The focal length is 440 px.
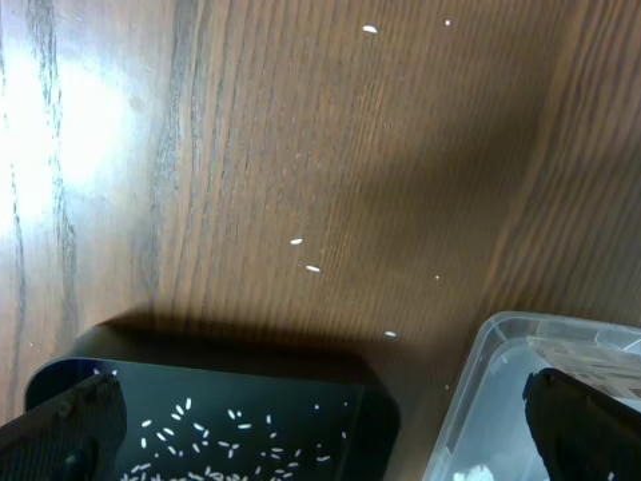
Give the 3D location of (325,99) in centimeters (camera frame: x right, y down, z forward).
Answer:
(0.2, -7.1, 21.8)

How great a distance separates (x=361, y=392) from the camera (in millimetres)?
276

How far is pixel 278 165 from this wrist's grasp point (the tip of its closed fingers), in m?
0.15

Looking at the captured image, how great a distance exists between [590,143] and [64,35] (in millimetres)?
277

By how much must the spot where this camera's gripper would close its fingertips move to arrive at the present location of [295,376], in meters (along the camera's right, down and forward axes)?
(-0.013, 0.040, 0.142)

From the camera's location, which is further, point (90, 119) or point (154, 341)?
point (154, 341)

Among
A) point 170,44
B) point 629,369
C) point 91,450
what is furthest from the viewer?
point 629,369

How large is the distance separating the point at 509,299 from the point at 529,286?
0.01 metres

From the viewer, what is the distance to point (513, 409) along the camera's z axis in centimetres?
28.3

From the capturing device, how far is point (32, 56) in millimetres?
194

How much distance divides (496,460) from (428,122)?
22.5 centimetres

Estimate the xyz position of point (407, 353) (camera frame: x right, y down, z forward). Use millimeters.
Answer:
(55, 71, 274)

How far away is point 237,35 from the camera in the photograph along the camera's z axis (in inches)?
7.98

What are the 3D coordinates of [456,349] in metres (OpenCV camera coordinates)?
(0.087, 0.070, 0.278)

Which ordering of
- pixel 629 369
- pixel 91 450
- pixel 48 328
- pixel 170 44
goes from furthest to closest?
pixel 629 369 → pixel 48 328 → pixel 170 44 → pixel 91 450

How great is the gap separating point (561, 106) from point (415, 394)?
0.640ft

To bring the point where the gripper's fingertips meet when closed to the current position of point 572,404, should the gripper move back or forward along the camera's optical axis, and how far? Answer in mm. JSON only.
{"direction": "back", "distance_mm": 18}

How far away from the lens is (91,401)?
0.284 feet

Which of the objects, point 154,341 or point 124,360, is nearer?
point 124,360

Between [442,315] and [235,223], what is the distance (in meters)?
0.14

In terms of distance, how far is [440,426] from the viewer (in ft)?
0.98

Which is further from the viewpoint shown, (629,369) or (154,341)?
(629,369)

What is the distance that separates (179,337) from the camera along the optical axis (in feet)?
0.81

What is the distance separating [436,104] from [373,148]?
0.04m

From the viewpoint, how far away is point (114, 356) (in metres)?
0.21

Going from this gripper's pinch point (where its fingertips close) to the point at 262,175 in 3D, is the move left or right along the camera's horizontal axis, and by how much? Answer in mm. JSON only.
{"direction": "left", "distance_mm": 29}

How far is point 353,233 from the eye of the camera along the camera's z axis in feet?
0.80
